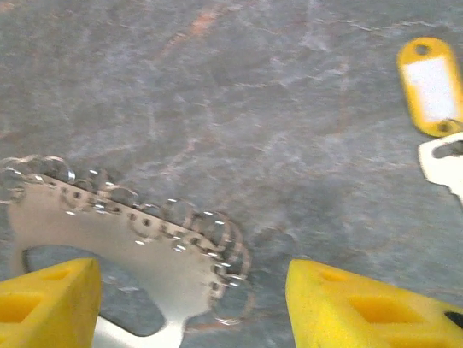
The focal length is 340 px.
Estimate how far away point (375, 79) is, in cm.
16.4
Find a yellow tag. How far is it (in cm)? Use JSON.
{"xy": [427, 66], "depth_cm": 15.5}
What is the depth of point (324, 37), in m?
0.176
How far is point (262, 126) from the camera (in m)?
0.179
